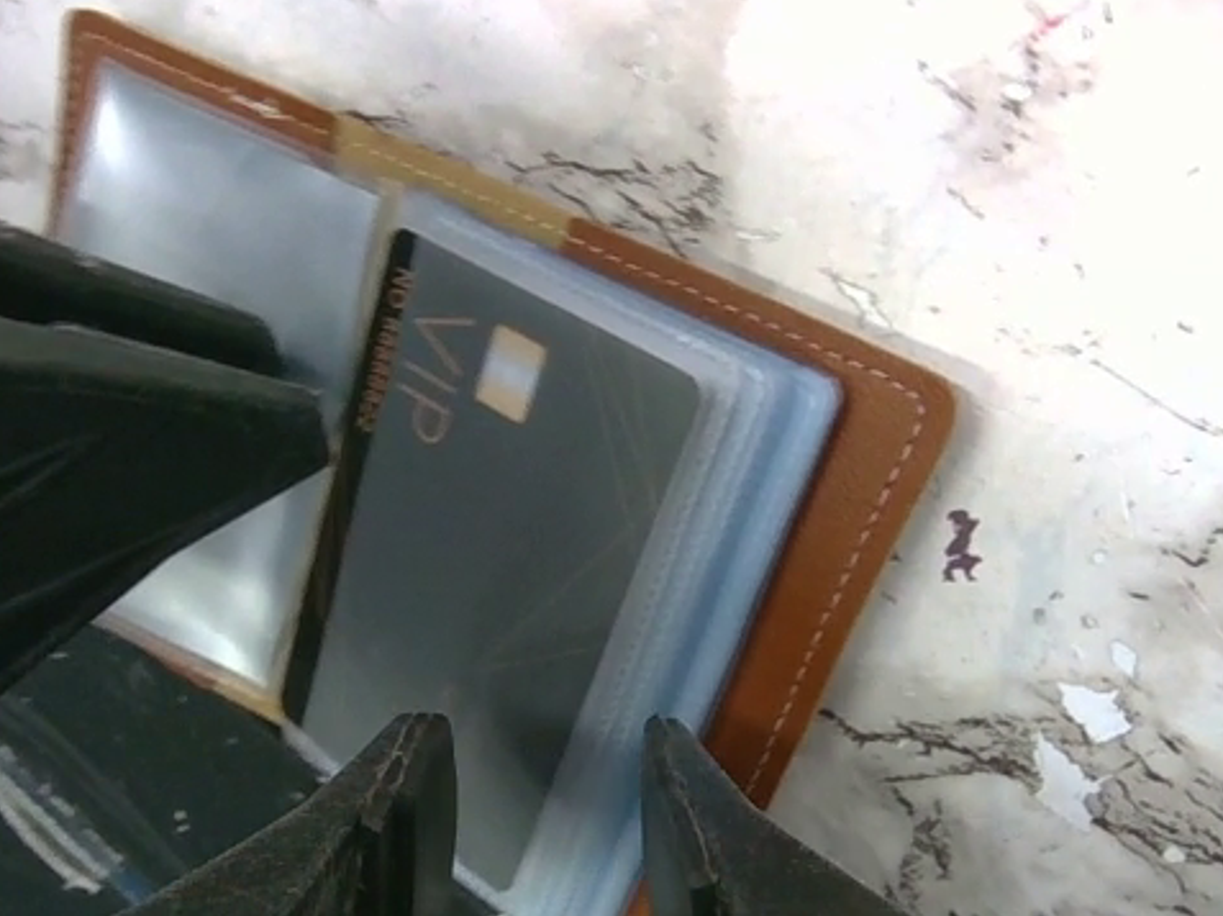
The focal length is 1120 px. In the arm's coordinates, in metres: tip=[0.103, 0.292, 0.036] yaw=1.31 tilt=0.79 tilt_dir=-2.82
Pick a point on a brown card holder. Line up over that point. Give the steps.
Brown card holder: at (890, 427)
Spot straight below the gripper: (588, 713)
Error right in the picture ≈ 0.039 m
Error up in the picture ≈ 0.041 m
Picture right, in the arm's axes = (cos(yaw), sin(yaw)) = (cos(1.31), sin(1.31)) = (0.258, 0.966)
Picture up, in the arm's axes = (-sin(yaw), cos(yaw)) = (-0.966, 0.258)
Move = error right × picture right + error up × picture up = 0.039 × (0.258, 0.966) + 0.041 × (-0.966, 0.258) = (-0.030, 0.048) m
Goal = tip + move = (0.103, 0.292) + (-0.030, 0.048) = (0.073, 0.340) m
Length of the move = √((-0.030)² + 0.048²) = 0.057 m
Already lined up (within 0.02 m)? 0.057 ≥ 0.02, so no
